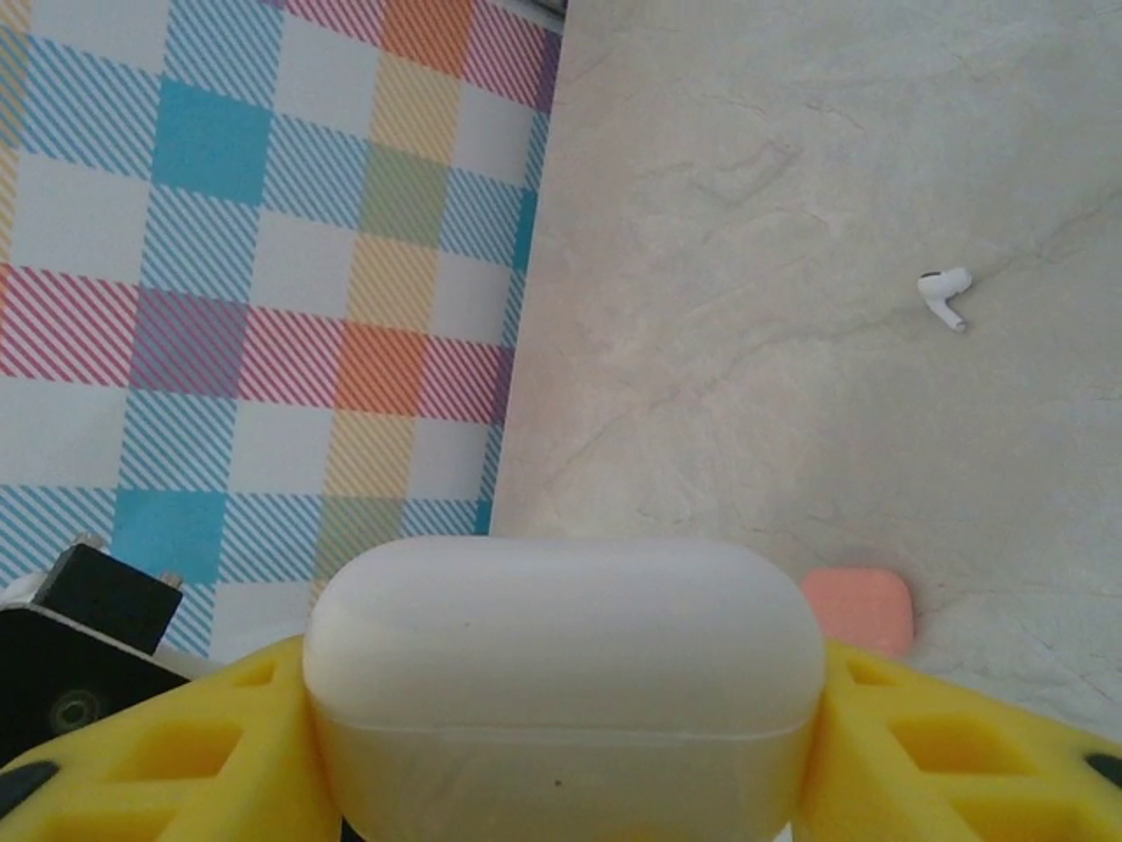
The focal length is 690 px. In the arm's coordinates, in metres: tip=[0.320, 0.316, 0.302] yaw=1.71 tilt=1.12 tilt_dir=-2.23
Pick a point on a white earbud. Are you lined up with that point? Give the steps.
White earbud: at (937, 285)
Going straight down, the gripper lands at: (563, 683)
Error right in the picture ~ -0.071 m (measured in the arm's xy plane; from this camera angle, the point appears right of the landing spot)
Error up in the picture ~ 0.157 m
Picture right, in the arm's axes = (cos(yaw), sin(yaw)) = (cos(1.71), sin(1.71)) = (-0.139, 0.990)
Picture up, in the arm's axes = (-sin(yaw), cos(yaw)) = (-0.990, -0.139)
Move = error right * picture right + error up * picture up = -0.071 * (-0.139, 0.990) + 0.157 * (-0.990, -0.139) = (-0.146, -0.092) m
Target = tip + move = (0.320, 0.316) + (-0.146, -0.092) = (0.174, 0.224) m
Length of the move = sqrt((-0.146)**2 + (-0.092)**2) = 0.173 m
Lined up (within 0.02 m)? 0.173 >= 0.02, so no
